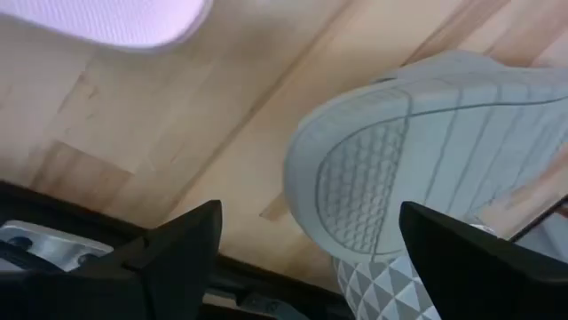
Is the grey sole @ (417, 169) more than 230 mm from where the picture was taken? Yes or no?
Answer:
no
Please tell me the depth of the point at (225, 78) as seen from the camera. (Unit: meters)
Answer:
Somewhere near 0.153 m.
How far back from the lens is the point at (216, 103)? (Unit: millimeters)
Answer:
Looks like 158 mm.
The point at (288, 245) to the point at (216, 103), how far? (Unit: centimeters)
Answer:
Around 13.8 cm.
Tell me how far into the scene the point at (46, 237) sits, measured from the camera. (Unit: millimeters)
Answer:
It's about 139 mm away.
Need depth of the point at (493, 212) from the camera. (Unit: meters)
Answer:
It's about 0.321 m away.
